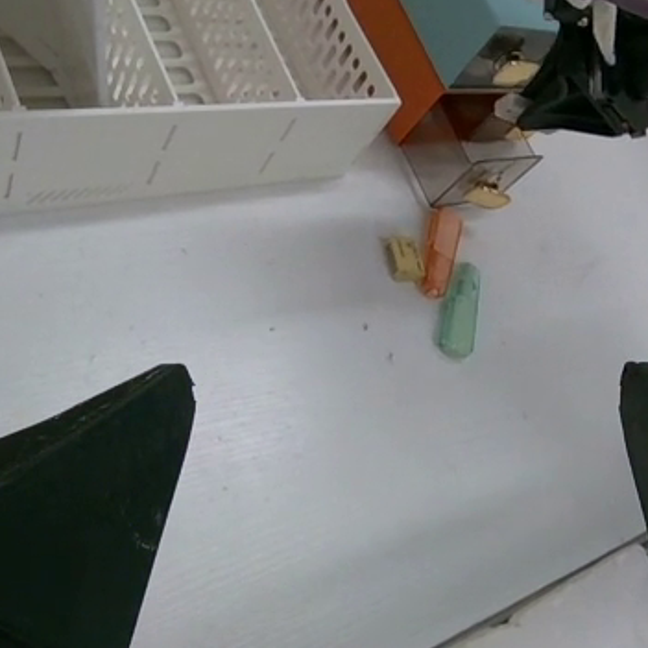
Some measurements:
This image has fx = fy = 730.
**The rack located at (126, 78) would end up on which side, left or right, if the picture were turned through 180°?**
right

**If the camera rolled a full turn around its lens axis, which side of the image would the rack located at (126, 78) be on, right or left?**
left

